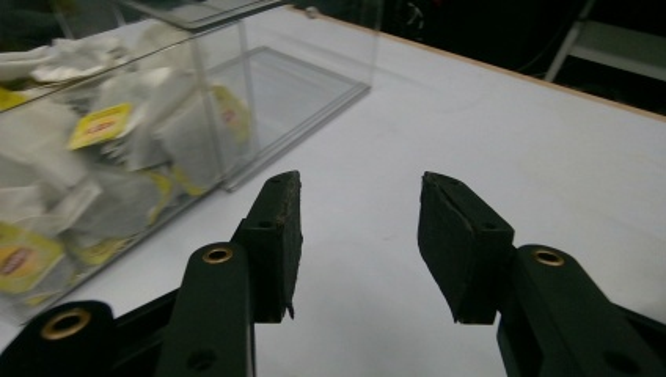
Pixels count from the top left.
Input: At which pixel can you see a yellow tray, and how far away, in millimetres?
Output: not in the image
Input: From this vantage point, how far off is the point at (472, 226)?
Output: ~75 millimetres
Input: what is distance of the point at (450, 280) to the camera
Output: ~84 millimetres
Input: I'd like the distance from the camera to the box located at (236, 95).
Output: ~199 millimetres
